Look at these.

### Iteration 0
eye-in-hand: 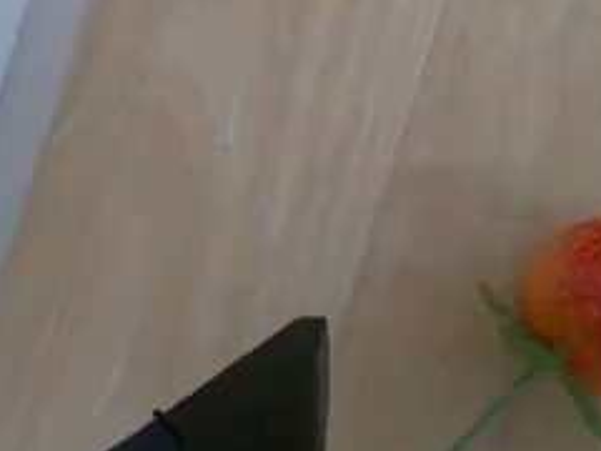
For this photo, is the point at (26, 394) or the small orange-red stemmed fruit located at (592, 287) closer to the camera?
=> small orange-red stemmed fruit located at (592, 287)
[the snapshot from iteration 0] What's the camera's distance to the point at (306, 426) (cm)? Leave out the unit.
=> 9.0

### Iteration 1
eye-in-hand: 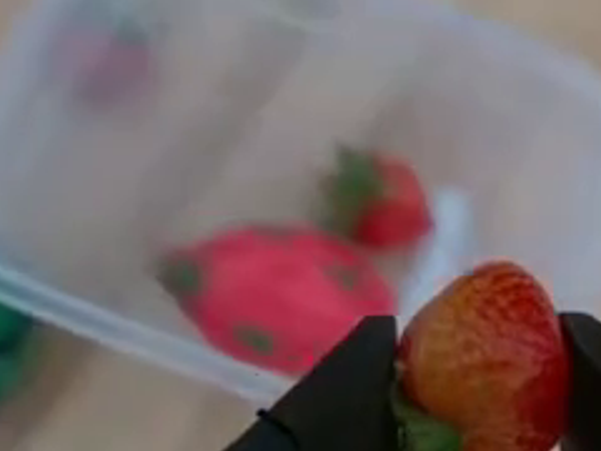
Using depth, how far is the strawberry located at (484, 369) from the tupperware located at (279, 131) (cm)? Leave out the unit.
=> 23.3
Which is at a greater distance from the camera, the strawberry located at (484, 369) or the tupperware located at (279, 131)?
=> tupperware

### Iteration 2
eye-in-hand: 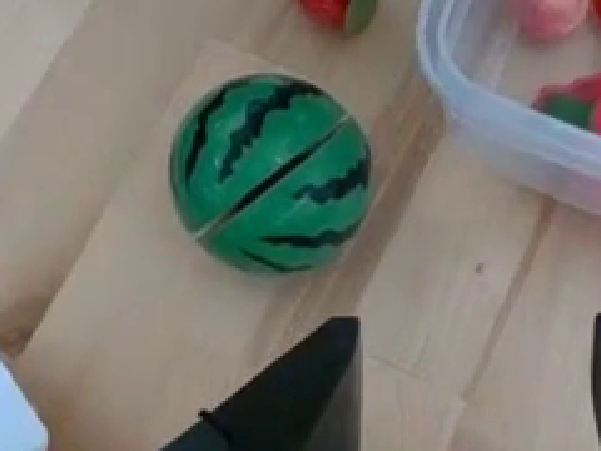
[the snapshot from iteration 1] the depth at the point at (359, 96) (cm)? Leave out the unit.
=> 31.8
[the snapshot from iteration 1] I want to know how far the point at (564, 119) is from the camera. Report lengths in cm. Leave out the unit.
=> 31.8
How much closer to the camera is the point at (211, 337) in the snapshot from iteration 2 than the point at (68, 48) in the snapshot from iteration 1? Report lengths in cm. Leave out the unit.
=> 4.4
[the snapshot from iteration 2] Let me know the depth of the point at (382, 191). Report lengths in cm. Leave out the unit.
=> 28.2
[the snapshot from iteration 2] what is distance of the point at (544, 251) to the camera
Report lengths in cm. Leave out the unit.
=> 27.1
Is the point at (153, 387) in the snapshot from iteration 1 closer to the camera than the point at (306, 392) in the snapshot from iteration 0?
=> no
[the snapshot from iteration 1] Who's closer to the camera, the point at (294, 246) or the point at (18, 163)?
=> point at (294, 246)
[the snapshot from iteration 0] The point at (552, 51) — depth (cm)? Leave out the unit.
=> 13.0
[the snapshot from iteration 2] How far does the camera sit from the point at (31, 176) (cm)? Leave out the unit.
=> 29.8
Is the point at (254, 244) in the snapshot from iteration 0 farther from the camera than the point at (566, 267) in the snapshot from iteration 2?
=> no
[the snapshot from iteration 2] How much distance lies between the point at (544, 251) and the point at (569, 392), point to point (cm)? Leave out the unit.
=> 4.7
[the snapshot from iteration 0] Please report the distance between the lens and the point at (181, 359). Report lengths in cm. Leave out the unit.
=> 14.0
